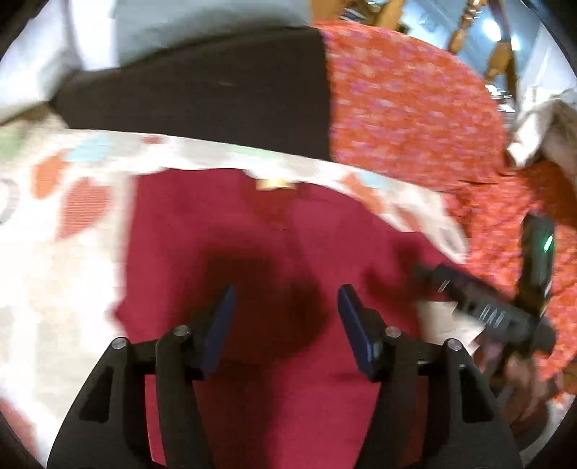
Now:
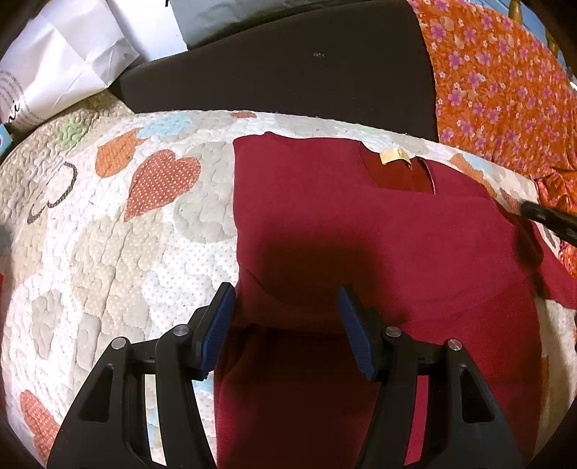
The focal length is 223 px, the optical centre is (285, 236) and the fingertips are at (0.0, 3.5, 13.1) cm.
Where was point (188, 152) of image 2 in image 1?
[106, 179]
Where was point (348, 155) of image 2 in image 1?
[233, 184]
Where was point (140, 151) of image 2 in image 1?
[67, 176]
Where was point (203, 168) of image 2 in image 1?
[116, 197]
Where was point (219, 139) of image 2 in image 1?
[131, 168]
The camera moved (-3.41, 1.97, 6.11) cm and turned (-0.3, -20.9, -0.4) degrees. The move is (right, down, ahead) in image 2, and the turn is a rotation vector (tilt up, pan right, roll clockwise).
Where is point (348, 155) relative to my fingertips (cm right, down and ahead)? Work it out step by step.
In image 1: (233, 184)
Lens distortion: too large to triangulate
Estimated depth ≈ 22.5 cm
Right of the camera ≈ 6.9 cm
Down from the camera ≈ -8.8 cm
From the fingertips = (right, down, depth) − fingertips = (6.9, -8.8, 22.5) − (0.0, 3.5, 13.1) = (6.9, -12.3, 9.4) cm
Would the fingertips close on that exact spot? no
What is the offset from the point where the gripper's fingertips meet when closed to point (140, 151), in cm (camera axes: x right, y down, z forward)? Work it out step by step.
In image 1: (67, 176)
Lens distortion: too large to triangulate
Estimated depth ≈ 22.7 cm
Right of the camera ≈ -18.6 cm
Down from the camera ≈ -10.9 cm
From the fingertips = (right, down, depth) − fingertips = (-18.6, -10.9, 22.7) − (0.0, 3.5, 13.1) = (-18.6, -14.4, 9.6) cm
Would the fingertips close on that exact spot? no
